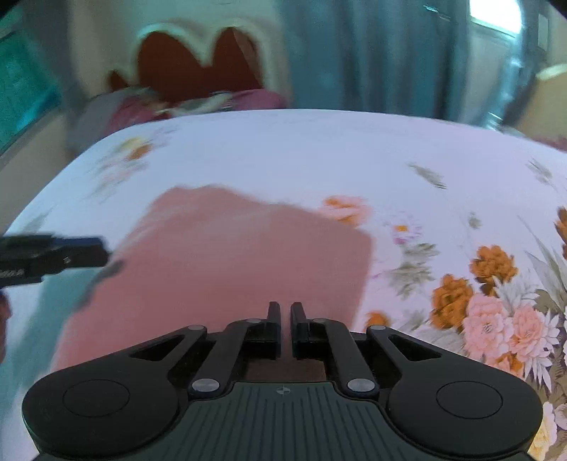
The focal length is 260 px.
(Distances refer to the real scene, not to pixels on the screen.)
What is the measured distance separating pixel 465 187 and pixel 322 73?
110.4cm

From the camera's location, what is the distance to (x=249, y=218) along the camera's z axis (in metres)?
0.213

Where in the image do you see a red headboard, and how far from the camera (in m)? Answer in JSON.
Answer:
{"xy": [202, 60], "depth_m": 1.211}

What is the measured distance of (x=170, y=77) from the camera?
1325 millimetres

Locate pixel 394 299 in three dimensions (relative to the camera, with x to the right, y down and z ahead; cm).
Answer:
(8.2, 3.8, 18.0)

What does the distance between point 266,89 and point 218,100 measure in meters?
0.266

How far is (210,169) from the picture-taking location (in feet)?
1.121

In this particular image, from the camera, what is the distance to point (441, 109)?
0.925 metres

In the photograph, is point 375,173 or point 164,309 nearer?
point 164,309

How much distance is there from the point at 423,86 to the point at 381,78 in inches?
7.70

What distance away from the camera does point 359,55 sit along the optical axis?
926mm

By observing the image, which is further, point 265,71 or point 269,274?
point 265,71

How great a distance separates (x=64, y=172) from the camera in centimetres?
50.3

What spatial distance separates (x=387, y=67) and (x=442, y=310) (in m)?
1.185

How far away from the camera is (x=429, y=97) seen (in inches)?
36.22

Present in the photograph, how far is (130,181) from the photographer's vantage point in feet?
1.215

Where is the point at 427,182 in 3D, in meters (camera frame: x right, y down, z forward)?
(0.163, -0.071, 0.260)

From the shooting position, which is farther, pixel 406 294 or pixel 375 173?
pixel 375 173

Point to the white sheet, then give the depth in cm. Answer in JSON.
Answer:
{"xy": [319, 149], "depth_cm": 33.2}
